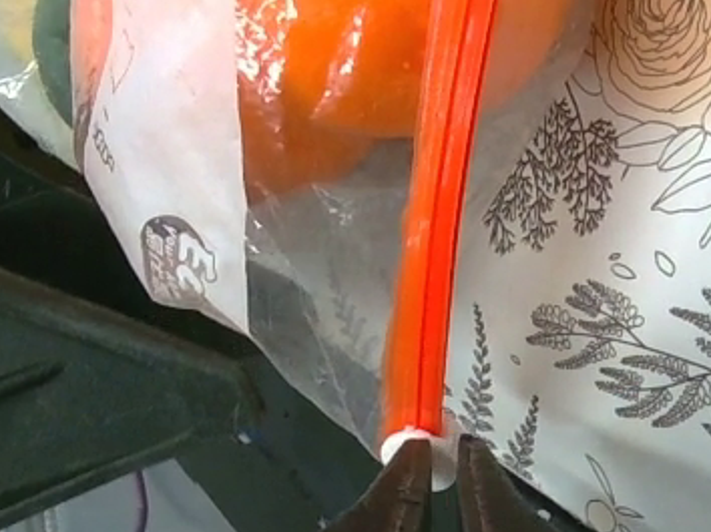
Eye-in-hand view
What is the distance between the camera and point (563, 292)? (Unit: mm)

166 millimetres

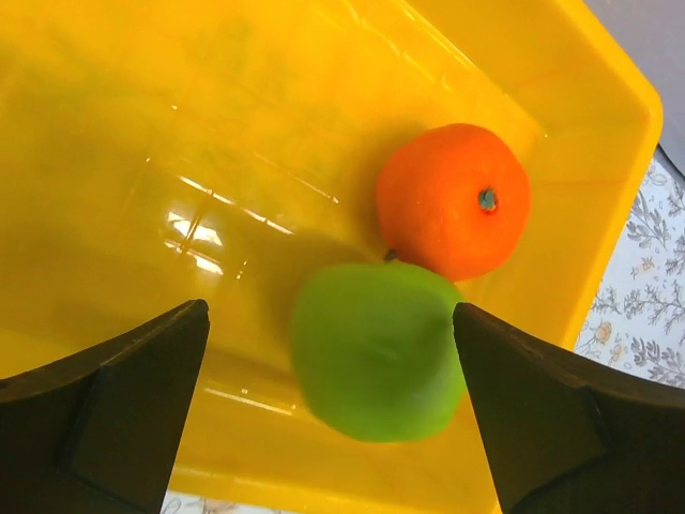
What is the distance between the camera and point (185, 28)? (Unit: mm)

174 millimetres

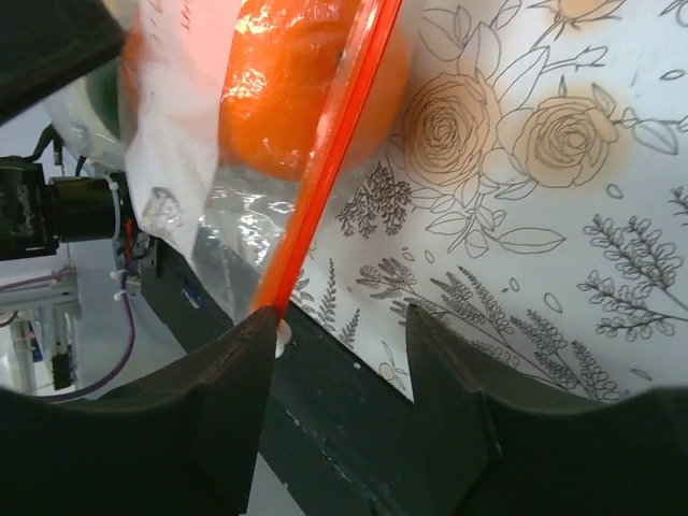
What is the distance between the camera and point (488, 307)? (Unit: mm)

146 millimetres

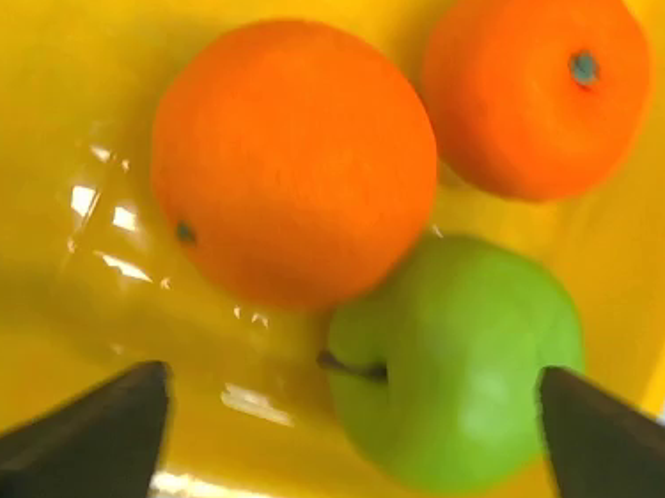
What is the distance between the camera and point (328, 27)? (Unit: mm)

176 millimetres

